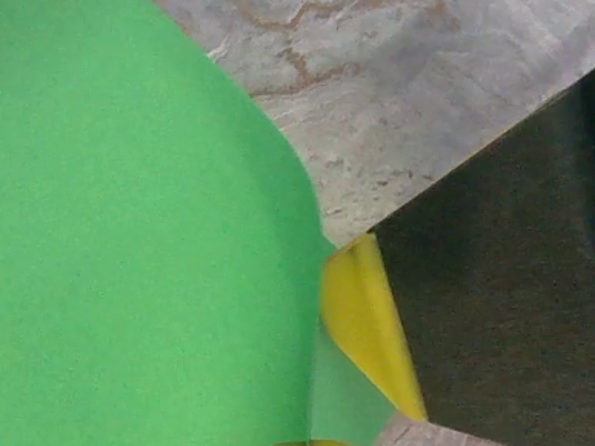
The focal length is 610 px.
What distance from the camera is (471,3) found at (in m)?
0.179

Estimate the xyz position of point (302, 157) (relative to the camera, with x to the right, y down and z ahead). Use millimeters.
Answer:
(1, -16, 146)

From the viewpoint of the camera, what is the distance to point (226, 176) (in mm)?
135

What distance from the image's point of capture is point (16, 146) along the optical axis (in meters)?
0.115

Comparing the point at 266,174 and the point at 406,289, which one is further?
the point at 266,174

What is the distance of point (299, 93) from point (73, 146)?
0.181 ft

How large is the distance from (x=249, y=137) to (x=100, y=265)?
44mm

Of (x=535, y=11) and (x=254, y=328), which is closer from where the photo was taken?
(x=254, y=328)

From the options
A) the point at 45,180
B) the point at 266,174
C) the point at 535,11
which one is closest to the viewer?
the point at 45,180

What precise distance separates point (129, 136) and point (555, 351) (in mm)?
90

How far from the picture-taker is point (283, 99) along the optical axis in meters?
0.146

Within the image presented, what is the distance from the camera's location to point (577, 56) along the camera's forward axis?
0.200 metres

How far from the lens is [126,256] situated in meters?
0.123

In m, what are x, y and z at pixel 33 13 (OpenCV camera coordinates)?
(-0.052, -0.041, 0.120)

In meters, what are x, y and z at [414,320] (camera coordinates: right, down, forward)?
(0.020, 0.017, 0.101)

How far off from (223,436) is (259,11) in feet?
0.321

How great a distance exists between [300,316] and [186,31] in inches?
2.72

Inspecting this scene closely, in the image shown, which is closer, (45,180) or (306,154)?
(45,180)

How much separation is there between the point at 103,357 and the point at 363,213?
0.071m

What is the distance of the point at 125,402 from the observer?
4.71 inches

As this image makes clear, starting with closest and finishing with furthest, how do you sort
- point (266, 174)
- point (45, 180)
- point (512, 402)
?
1. point (512, 402)
2. point (45, 180)
3. point (266, 174)

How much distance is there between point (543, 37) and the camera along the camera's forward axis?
0.193m

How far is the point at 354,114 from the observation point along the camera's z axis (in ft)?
0.508
